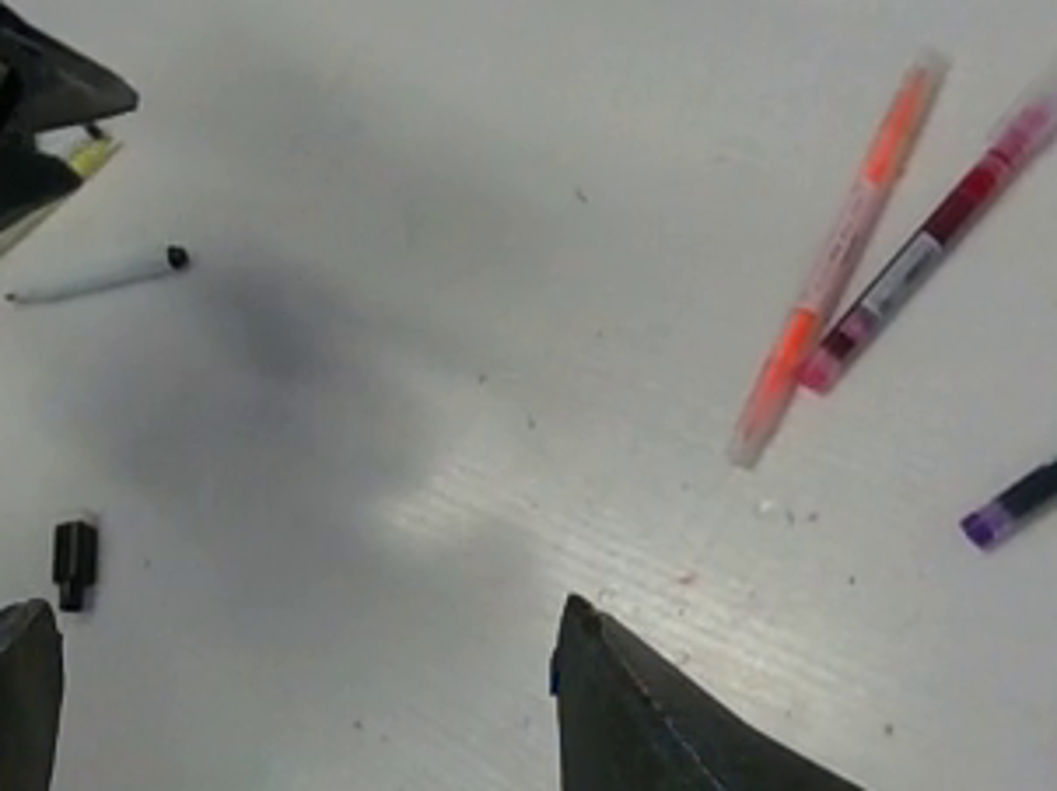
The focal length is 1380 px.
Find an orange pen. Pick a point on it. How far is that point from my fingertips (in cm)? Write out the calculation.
Where the fingertips would meet: at (300, 640), depth ≈ 14.9 cm
Orange pen: at (908, 110), depth ≈ 45.0 cm
Forward = object depth - fingertip depth = 45.0 - 14.9 = 30.1 cm
Right of the fingertips ≈ 18.9 cm
Down from the fingertips ≈ -13.7 cm
Distance = √(forward² + right² + down²) = √(30.1² + 18.9² + (-13.7)²) = 38.1 cm
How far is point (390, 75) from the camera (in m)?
0.551
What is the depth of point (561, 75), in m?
0.515
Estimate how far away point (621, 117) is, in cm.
49.8
